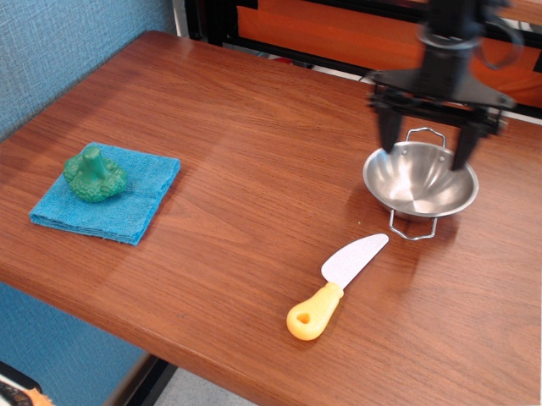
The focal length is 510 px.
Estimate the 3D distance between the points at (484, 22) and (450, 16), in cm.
2.2
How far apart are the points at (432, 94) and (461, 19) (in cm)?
6.0
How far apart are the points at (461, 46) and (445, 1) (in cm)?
3.0
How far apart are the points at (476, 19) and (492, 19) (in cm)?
1.0
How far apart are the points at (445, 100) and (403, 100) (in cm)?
3.7
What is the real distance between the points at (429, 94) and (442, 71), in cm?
2.1
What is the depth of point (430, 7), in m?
0.330
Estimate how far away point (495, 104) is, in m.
0.356
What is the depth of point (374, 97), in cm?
40.2
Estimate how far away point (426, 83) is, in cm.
36.4
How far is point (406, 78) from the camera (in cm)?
38.3
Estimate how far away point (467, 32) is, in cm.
32.6
